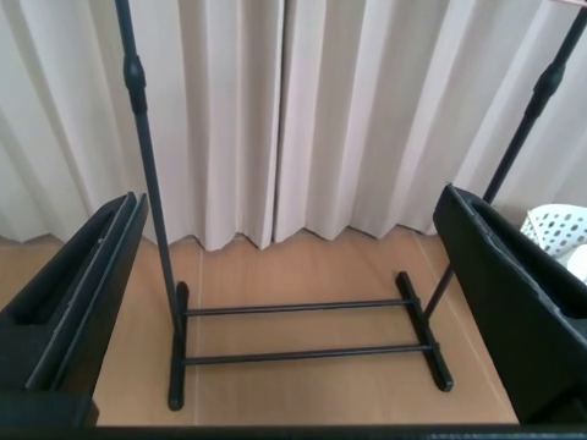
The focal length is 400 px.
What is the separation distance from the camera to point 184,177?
124.8 cm

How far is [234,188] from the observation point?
51.51 inches

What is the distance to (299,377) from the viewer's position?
1.130 meters

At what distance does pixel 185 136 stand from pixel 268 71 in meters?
0.315

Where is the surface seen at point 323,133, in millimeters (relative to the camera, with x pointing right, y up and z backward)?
(88, 262, -1226)

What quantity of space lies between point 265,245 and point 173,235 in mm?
331

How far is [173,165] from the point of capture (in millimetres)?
1200

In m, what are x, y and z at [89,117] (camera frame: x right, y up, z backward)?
(-0.567, 0.286, -1.073)

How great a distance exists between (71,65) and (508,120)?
1.266m

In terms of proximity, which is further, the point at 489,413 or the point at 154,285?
the point at 154,285

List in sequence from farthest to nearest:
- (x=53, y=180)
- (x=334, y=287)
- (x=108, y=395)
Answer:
(x=334, y=287) → (x=53, y=180) → (x=108, y=395)

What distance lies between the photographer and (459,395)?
113.9 cm

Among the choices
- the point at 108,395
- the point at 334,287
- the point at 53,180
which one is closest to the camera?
the point at 108,395

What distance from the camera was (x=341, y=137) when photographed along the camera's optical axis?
3.943 feet

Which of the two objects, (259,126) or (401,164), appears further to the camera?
(401,164)

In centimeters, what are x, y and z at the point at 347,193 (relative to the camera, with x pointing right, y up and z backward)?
(18.4, 9.2, -140.0)

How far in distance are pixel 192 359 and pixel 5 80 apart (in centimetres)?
88.9

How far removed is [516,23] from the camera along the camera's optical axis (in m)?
1.053

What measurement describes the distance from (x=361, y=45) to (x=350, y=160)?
36.9cm

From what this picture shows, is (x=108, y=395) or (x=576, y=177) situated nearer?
(x=108, y=395)

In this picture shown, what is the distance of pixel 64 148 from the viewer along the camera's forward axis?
1.094 meters

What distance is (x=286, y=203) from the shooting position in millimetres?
1344

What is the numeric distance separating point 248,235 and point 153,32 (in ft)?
2.426
